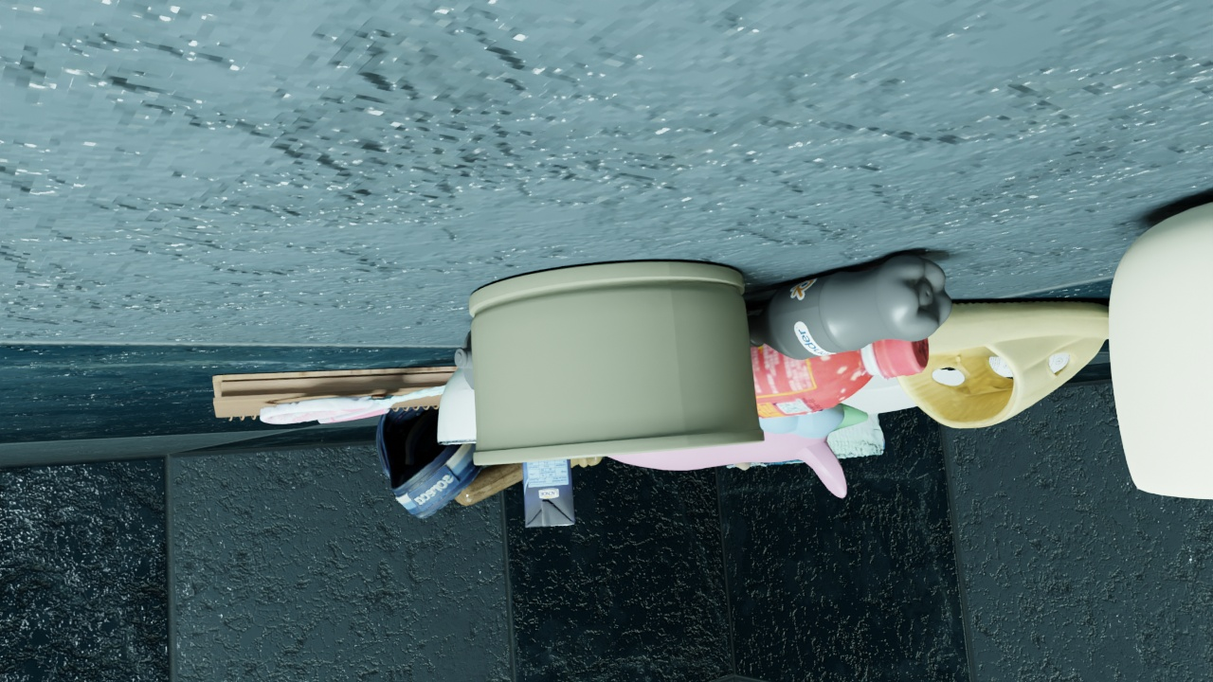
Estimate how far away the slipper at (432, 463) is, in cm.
86.6
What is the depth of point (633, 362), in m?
0.35
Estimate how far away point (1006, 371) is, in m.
0.67
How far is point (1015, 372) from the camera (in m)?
0.53
